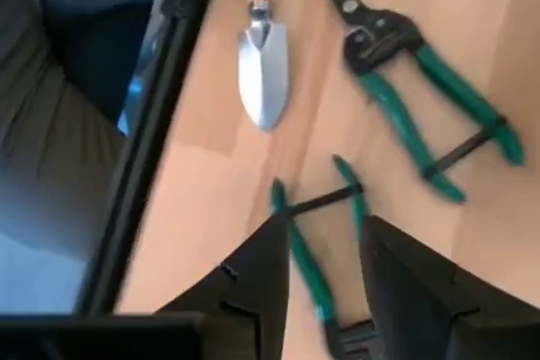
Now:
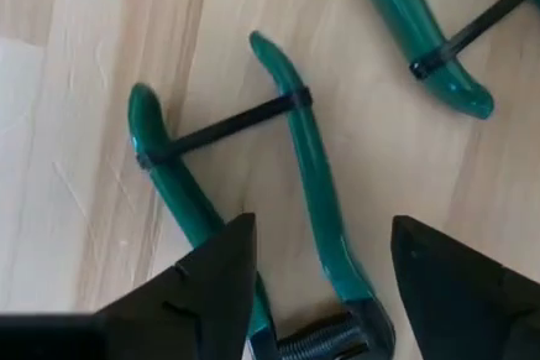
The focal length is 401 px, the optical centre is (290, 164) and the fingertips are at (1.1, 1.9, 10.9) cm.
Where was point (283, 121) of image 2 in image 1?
[349, 202]
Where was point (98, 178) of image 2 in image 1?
[248, 227]
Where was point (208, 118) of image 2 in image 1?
[309, 196]
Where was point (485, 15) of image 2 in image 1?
[462, 147]
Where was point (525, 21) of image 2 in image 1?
[492, 152]
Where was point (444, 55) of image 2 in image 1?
[437, 168]
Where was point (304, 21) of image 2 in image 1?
[363, 149]
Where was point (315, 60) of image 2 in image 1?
[369, 169]
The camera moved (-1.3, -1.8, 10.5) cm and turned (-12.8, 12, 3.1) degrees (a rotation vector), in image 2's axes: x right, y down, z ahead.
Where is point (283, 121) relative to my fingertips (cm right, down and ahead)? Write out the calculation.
Match in image 1: (349, 202)
Lens distortion: small
Without the rotation = (349, 202) rotated by (12.8, -12, -3.1) degrees = (264, 111)
Shift in x = 264 - 283 = -19 px
Pixels from centre = 264 - 290 = -26 px
Depth = (focal length * move right - pixels from centre * move ahead) / shift = (401 * (-1.3) - (-26) * 10.5) / (-19) = (-521.3 - (-273)) / (-19) = -248.3 / (-19) = 13.1 cm
Right of the camera = (x - centre x) * depth / focal length = (283 - 290) * 13.1 / 401 = -0.2 cm
Down from the camera = (y - centre y) * depth / focal length = (121 - 164) * 13.1 / 401 = -1.4 cm
From the fingertips = (right, down, depth) - fingertips = (-0.2, -1.4, 13.1) - (1.1, 1.9, 10.9) = (-1.3, -3.3, 2.2) cm
Between the fingers? no
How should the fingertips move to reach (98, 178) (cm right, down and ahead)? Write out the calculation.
Match in image 1: (248, 227)
Lens distortion: small
Without the rotation = (248, 227) rotated by (12.8, -12, -3.1) degrees = (162, 142)
Shift in x = 162 - 98 = 64 px
Pixels from centre = 162 - 290 = -128 px
Depth = (focal length * move right - pixels from centre * move ahead) / shift = (401 * (-1.3) - (-128) * 10.5) / 64 = (-521.3 - (-1344)) / 64 = 822.7 / 64 = 12.9 cm
Right of the camera = (x - centre x) * depth / focal length = (98 - 290) * 12.9 / 401 = -6.2 cm
Down from the camera = (y - centre y) * depth / focal length = (178 - 164) * 12.9 / 401 = 0.5 cm
From the fingertips = (right, down, depth) - fingertips = (-6.2, 0.5, 12.9) - (1.1, 1.9, 10.9) = (-7.3, -1.4, 2.0) cm
Between the fingers? no
